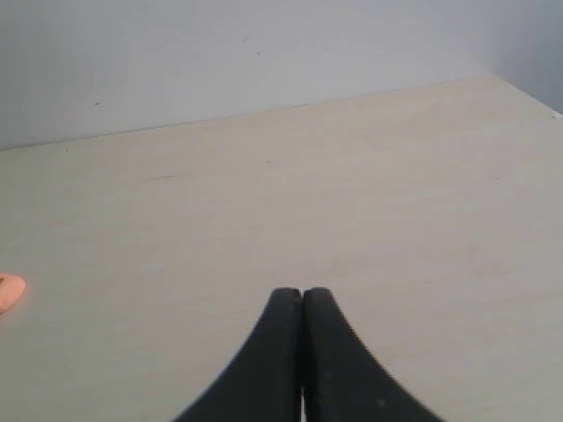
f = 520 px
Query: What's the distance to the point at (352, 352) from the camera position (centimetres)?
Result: 8.8 centimetres from the camera.
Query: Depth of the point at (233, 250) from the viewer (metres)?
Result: The point at (233, 250) sits about 0.447 metres away.
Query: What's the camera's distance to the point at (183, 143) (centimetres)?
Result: Roughly 63.0 centimetres from the viewpoint.
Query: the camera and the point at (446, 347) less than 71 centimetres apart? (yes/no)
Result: yes
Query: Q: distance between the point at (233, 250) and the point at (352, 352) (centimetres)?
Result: About 36.3 centimetres apart.
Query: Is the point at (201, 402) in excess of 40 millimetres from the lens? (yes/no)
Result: yes
